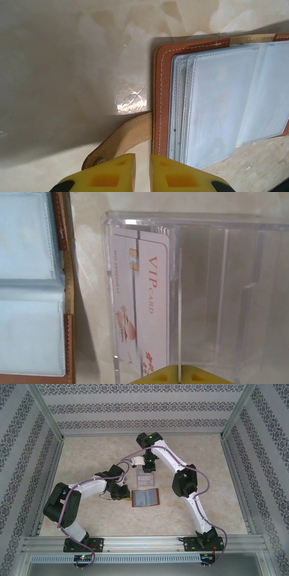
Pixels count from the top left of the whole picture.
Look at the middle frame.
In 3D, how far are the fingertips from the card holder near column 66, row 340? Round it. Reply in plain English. Measured from the fingertips, the card holder near column 66, row 340 is 10 centimeters away.
